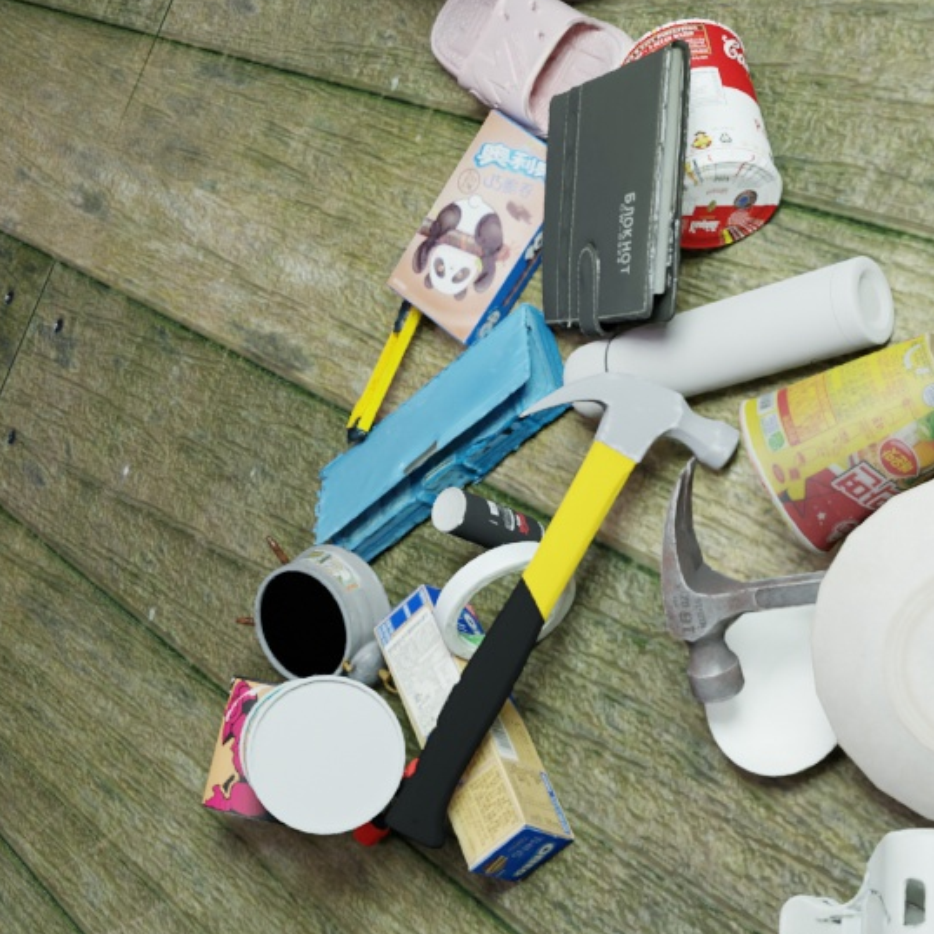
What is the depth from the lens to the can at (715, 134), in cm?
103.0
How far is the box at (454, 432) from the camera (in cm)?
116.6
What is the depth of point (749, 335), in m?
0.976
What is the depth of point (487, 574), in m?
1.038
